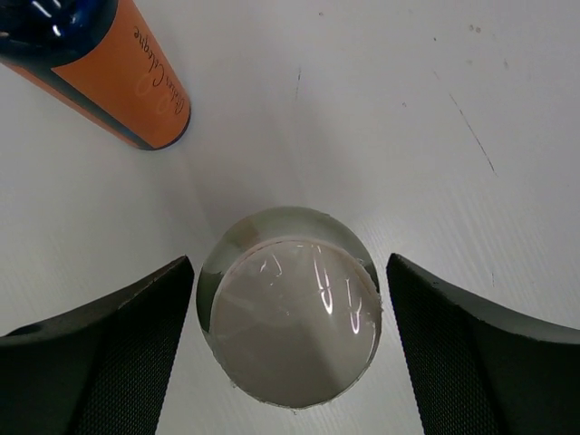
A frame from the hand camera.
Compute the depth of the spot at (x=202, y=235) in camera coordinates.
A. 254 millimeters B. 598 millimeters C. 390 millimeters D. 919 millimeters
A
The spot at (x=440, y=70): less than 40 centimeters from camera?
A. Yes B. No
A
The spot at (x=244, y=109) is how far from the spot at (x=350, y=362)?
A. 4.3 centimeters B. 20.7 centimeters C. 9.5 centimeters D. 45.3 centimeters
B
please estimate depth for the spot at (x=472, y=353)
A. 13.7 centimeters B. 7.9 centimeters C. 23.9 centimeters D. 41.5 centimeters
B
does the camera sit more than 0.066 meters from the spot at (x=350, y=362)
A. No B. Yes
B
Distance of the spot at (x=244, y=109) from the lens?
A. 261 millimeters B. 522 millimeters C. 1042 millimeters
A
